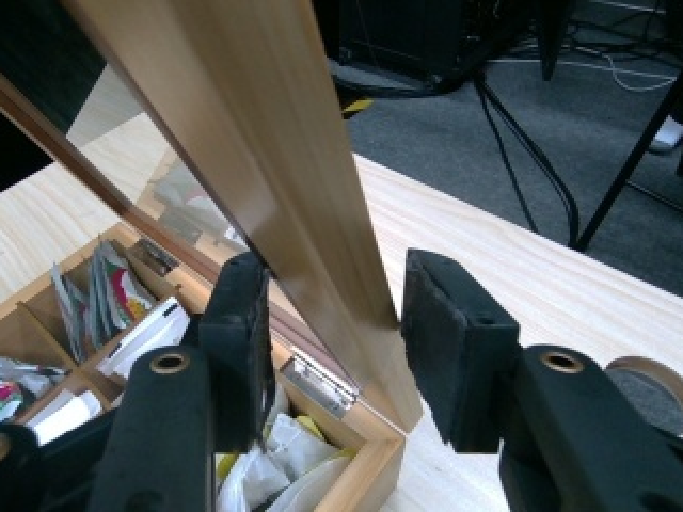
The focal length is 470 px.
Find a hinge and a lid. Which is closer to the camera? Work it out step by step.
Hinge: at (316, 385), depth ~ 22.4 cm
Lid: at (218, 65), depth ~ 5.1 cm
Comparison: 5.1 < 22.4
Answer: lid
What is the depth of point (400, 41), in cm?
158.9
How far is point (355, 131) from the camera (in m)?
1.546
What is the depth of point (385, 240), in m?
0.381
